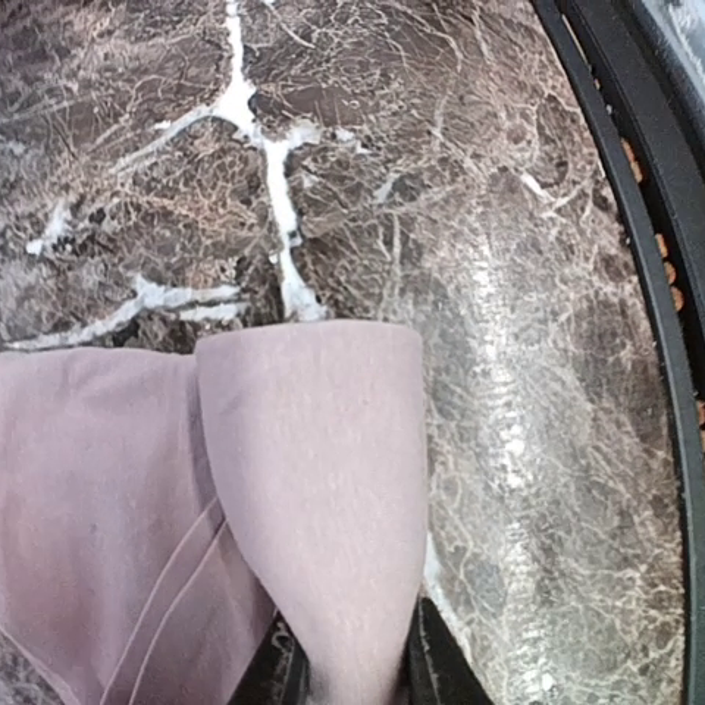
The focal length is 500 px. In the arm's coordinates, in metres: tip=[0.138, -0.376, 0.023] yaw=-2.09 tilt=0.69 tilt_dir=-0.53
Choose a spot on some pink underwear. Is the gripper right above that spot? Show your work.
Pink underwear: pixel (307, 470)
Where the gripper would land: (358, 621)
Gap right in the picture ≈ -0.008 m
Gap up in the picture ≈ 0.031 m
Picture right, in the arm's axes = (cos(yaw), sin(yaw)) = (cos(-2.09), sin(-2.09)) = (-0.496, -0.868)
Picture up, in the arm's axes = (-sin(yaw), cos(yaw)) = (0.868, -0.496)
Move = gap right × picture right + gap up × picture up = -0.008 × (-0.496, -0.868) + 0.031 × (0.868, -0.496) = (0.031, -0.008) m
Target = tip + move = (0.138, -0.376) + (0.031, -0.008) = (0.169, -0.384) m
Length of the move = √(0.031² + (-0.008)²) = 0.032 m
Lined up (within 0.02 m)? 0.032 ≥ 0.02, so no
